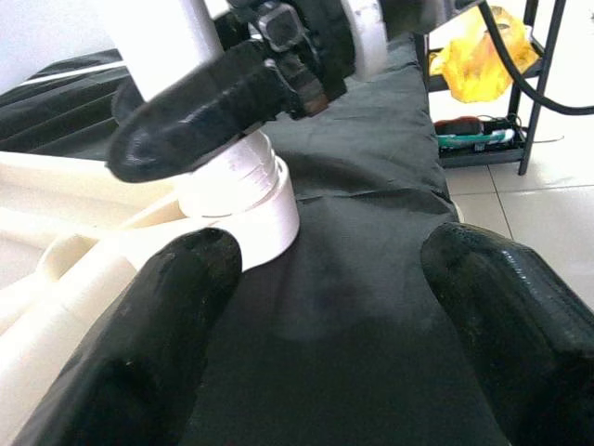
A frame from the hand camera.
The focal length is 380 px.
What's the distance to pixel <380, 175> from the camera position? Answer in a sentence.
Pixel <380, 175> sits 237 millimetres from the camera.
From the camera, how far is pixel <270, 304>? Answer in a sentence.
Along the camera's viewing axis, pixel <270, 304> is 181 millimetres out.
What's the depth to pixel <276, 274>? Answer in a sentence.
Seen from the camera, pixel <276, 274> lies at a depth of 195 millimetres.
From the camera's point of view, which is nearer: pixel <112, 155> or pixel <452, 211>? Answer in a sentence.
The nearer to the camera, of pixel <112, 155> and pixel <452, 211>, is pixel <112, 155>.
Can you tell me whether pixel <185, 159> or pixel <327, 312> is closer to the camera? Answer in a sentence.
Looking at pixel <185, 159> and pixel <327, 312>, the camera sits closer to pixel <185, 159>.
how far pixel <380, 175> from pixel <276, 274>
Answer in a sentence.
Taking depth into account, pixel <380, 175> and pixel <276, 274> are 94 millimetres apart.
